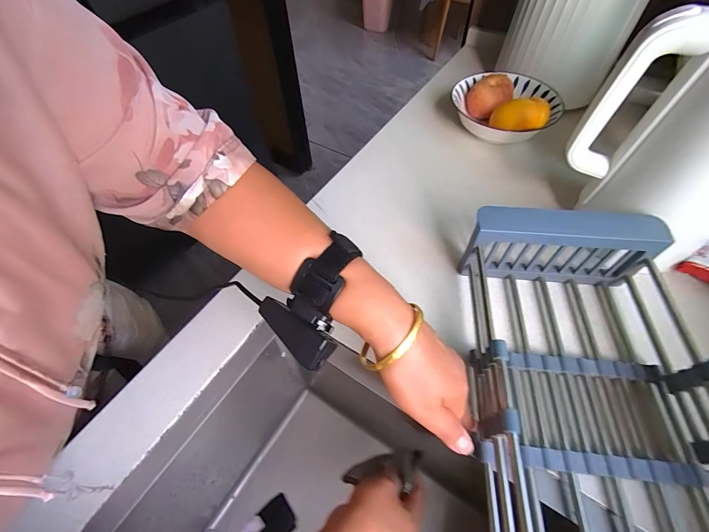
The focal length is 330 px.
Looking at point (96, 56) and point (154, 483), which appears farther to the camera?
point (154, 483)

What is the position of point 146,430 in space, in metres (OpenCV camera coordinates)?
(-0.207, 0.163, 0.323)

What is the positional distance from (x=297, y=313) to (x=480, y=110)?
20.25 inches

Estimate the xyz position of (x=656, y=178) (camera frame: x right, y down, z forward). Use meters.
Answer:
(0.325, -0.094, 0.351)

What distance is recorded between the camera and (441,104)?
62.7cm

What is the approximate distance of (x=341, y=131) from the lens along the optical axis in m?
1.821

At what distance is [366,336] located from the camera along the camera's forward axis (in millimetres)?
243

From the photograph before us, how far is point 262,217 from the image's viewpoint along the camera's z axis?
0.245 metres

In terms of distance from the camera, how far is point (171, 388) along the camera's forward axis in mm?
344

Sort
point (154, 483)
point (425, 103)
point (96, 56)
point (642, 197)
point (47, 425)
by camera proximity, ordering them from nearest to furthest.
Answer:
point (96, 56) < point (47, 425) < point (154, 483) < point (642, 197) < point (425, 103)

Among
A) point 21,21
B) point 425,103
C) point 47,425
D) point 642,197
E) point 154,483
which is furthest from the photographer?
point 425,103

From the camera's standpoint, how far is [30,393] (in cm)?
19.7

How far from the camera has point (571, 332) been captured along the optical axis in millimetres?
373

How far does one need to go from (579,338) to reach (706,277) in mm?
178

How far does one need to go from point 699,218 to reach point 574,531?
0.347 metres

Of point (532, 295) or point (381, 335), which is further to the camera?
point (532, 295)

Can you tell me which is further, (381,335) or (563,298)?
(563,298)

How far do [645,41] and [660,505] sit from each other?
1.340ft

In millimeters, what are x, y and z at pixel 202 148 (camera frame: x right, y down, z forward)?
(-111, -86, 237)

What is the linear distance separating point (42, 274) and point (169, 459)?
22.3 centimetres

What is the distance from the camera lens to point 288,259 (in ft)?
0.810

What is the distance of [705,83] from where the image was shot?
0.287 m

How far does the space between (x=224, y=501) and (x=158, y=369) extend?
23.3 cm
